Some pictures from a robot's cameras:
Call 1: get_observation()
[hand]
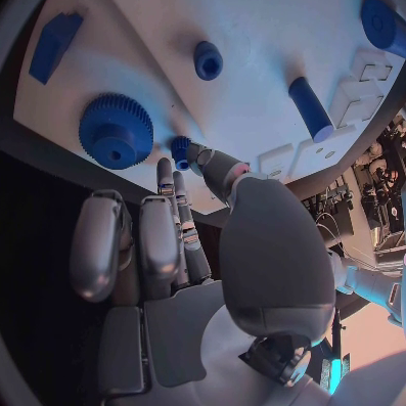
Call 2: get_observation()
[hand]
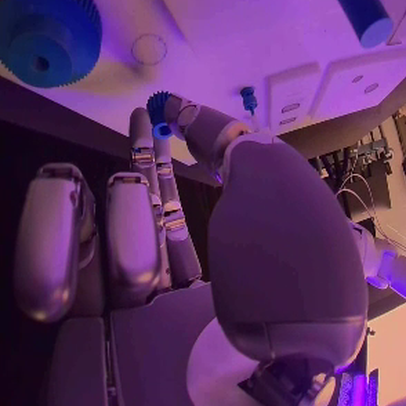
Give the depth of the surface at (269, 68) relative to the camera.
About 13.7 cm from the camera.

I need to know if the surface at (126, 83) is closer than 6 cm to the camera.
no

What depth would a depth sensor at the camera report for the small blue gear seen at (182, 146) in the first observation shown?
Estimated at 12.1 cm.

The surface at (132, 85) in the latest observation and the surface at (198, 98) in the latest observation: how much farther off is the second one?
Around 3.8 cm deeper.

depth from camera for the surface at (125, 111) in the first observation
Approximately 7.6 cm.

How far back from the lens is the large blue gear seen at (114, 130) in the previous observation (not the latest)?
8.1 cm from the camera.

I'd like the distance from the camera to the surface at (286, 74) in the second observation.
Looks like 14.3 cm.

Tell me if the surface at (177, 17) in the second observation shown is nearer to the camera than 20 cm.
yes

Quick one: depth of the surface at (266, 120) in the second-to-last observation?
Around 11.1 cm.

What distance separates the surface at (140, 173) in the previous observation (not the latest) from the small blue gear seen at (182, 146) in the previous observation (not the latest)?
They're about 7.1 cm apart.

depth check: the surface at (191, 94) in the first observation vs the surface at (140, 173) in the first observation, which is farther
I think the surface at (140, 173) in the first observation.

